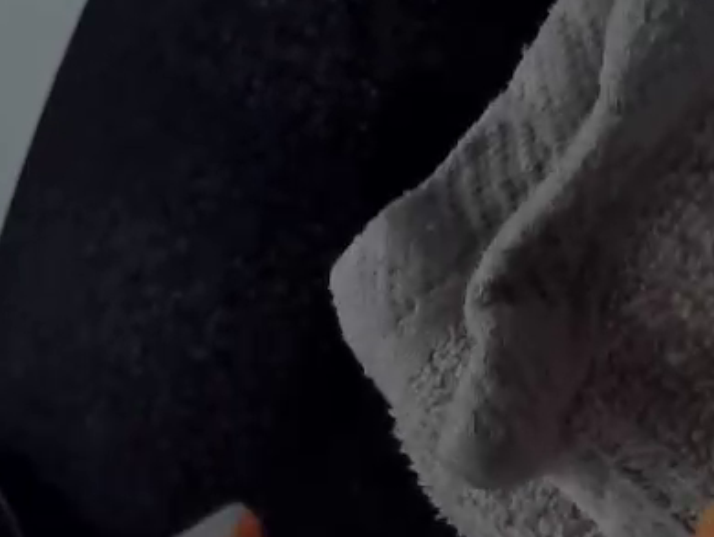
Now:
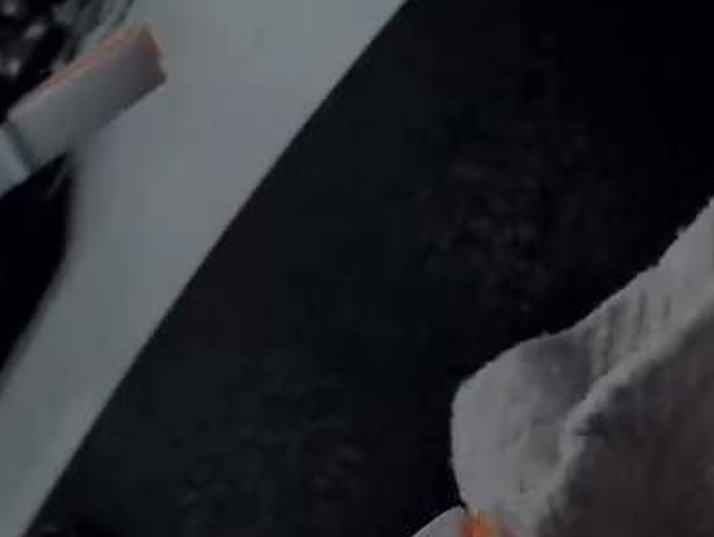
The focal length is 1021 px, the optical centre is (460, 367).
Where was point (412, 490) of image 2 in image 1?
[298, 337]
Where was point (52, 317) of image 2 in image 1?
out of view
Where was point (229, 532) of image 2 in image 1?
[130, 423]
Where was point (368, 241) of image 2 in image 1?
[184, 95]
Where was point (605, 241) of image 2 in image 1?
[427, 43]
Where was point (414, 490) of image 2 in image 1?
[300, 337]
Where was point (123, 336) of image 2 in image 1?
out of view
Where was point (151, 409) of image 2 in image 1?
[17, 318]
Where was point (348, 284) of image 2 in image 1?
[175, 144]
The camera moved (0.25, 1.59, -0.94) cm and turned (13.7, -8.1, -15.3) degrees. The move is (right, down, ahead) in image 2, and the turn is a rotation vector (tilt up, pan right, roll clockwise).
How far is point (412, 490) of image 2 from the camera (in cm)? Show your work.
Match in image 1: (298, 337)
Lens distortion: small
With the camera's turn undone = (298, 337) rotated by (-13.7, 8.1, 15.3) degrees = (422, 558)
Shift in y = 558 − 490 = 68 px
Pixels from centre = 558 − 367 = 191 px
Depth = (focal length × move down − pixels from centre × move ahead) / shift = (1021 × 1.59 − 191 × (-0.94)) / 68 = (1623.39 − (-179.54)) / 68 = 1802.93 / 68 = 26.5 cm
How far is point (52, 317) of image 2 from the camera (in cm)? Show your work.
Match in image 1: out of view, so can't triangulate
Depth by eye ≈ 68.3 cm
